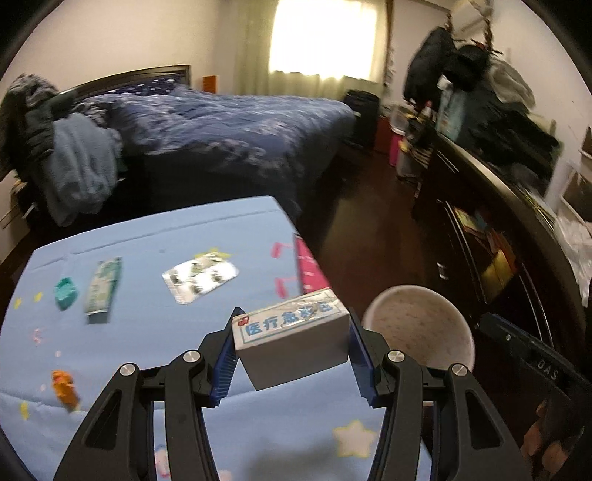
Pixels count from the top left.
The image puts the spot at pixel (414, 164) at a depth of 1.75 metres.
Looking through the camera, the spot at pixel (282, 230) is about 0.34 metres away.
The depth of the spot at pixel (402, 184) is 1.86 metres.
Of the spot at pixel (251, 255) and the spot at pixel (211, 114), the shallower in depth is the spot at pixel (251, 255).
From the camera's viewpoint, the farther of the spot at pixel (197, 108) and the spot at pixel (206, 88) is the spot at pixel (206, 88).
The real-world distance between the spot at pixel (197, 108) and the spot at pixel (211, 114) is approximately 0.09 metres.
